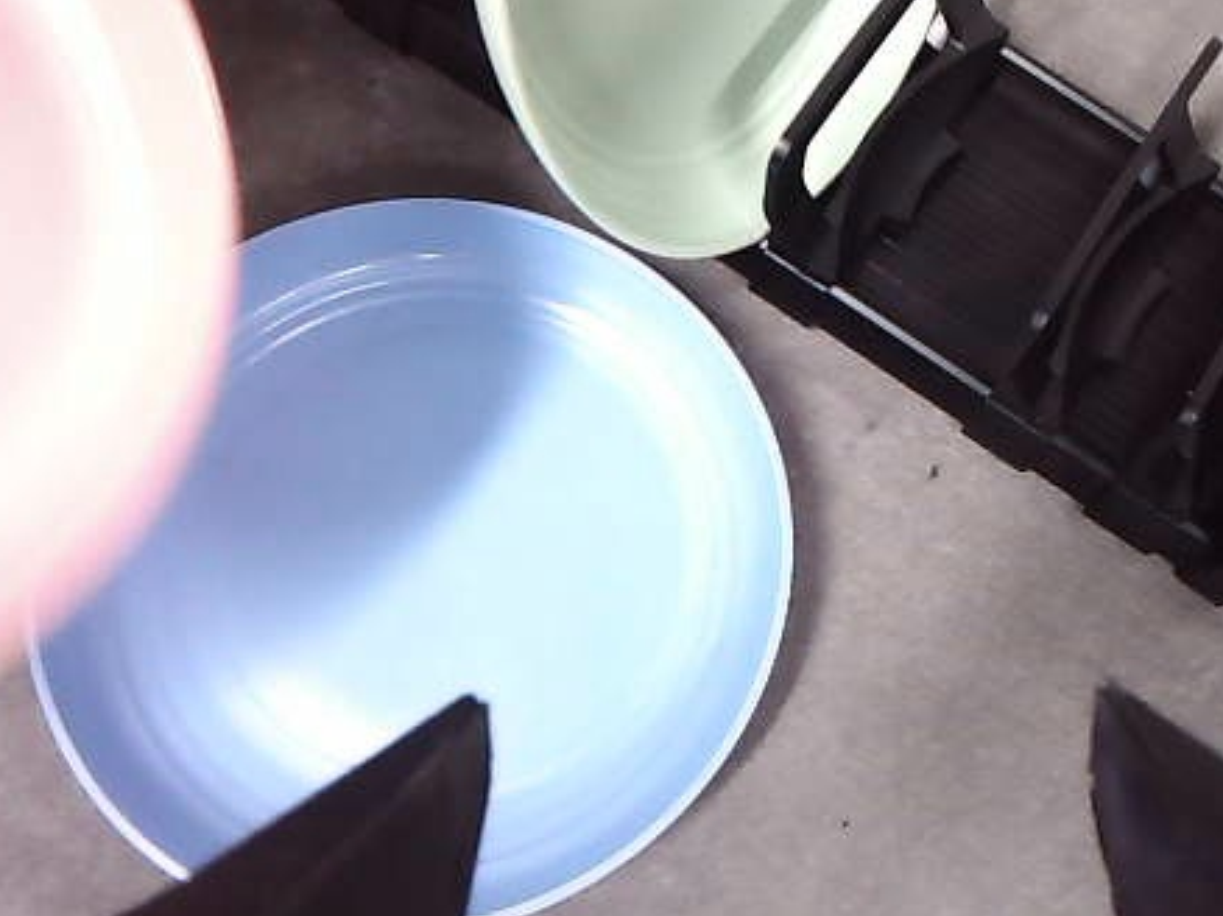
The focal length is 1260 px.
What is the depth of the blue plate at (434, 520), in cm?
35.9
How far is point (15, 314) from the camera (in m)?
0.252
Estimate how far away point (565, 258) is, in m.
0.376
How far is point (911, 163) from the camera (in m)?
0.401
